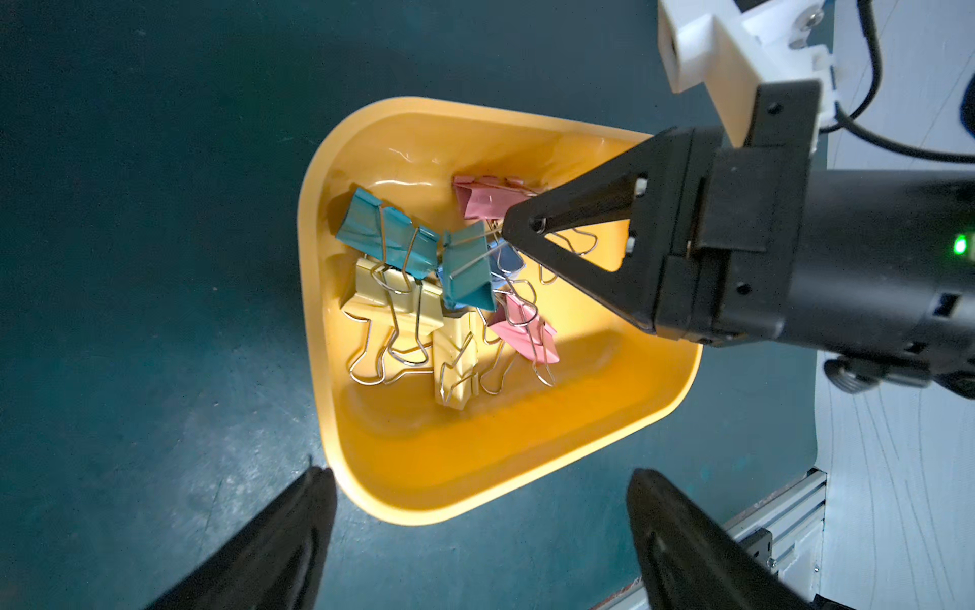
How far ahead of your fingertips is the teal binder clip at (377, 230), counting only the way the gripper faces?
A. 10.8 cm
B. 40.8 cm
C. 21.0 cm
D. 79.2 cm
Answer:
A
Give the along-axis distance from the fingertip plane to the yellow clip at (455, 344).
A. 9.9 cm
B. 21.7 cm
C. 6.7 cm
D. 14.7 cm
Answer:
A
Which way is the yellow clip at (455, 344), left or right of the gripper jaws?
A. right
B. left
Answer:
B
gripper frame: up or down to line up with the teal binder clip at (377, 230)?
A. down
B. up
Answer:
B
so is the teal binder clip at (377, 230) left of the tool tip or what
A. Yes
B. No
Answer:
A
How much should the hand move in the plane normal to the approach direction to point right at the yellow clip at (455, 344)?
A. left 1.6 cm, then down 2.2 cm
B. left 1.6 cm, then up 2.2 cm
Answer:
A
